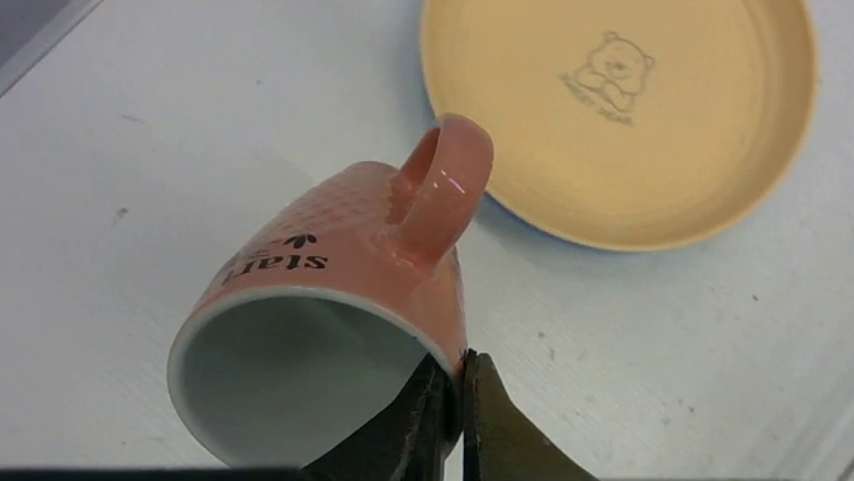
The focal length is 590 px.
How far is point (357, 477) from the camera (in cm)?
8.1
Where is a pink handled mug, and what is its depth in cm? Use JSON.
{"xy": [312, 327], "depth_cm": 17.2}
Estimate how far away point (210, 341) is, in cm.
14.0
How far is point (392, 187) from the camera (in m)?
0.163
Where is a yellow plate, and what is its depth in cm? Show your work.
Position in the image: (636, 70)
Edge pixels: (430, 92), (814, 92)
Size in pixels = 814 - 430 = 384 px
True size ~ 19.2 cm
Distance = focal length * true size / size in pixels = 590 * 19.2 / 384 = 29.5 cm
